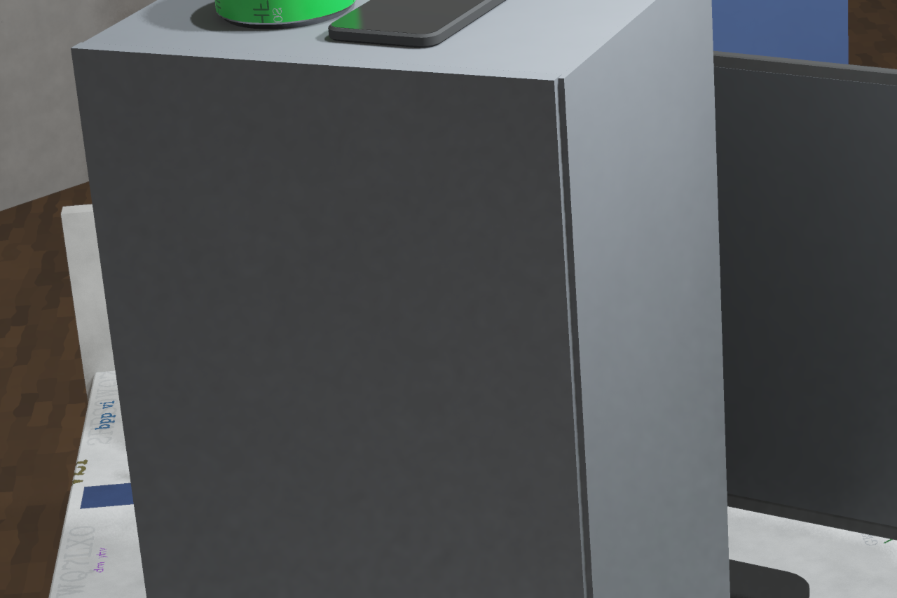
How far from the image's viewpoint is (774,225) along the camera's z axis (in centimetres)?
172.5

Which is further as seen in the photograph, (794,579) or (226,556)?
(794,579)

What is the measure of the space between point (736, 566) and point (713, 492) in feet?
1.07

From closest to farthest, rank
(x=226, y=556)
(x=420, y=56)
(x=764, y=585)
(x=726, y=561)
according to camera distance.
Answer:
(x=420, y=56) → (x=226, y=556) → (x=726, y=561) → (x=764, y=585)

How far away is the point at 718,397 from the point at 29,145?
327.7 centimetres

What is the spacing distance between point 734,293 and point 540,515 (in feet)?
1.28

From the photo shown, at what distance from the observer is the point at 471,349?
1.40 meters

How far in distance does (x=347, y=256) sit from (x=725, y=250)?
42.6cm

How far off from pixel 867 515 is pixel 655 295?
37.0 cm

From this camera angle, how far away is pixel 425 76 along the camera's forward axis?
4.415 ft

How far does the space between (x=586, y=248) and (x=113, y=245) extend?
0.30 m

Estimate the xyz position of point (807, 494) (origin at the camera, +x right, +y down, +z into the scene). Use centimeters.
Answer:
(26.3, 14.3, 179.6)

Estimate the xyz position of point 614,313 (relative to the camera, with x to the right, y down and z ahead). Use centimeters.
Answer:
(9.6, 0.8, 142.8)

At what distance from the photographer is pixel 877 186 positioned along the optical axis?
65.84 inches

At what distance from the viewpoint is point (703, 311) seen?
5.197ft

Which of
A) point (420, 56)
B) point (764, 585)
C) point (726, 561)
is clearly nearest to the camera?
point (420, 56)

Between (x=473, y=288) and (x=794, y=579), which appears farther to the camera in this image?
(x=794, y=579)

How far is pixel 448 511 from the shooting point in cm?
145.5

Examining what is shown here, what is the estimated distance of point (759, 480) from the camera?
5.950 ft

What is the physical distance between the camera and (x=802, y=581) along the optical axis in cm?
192.4

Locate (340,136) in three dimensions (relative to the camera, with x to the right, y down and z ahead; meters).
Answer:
(-0.061, -0.091, 1.383)

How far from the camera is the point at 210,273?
57.39 inches
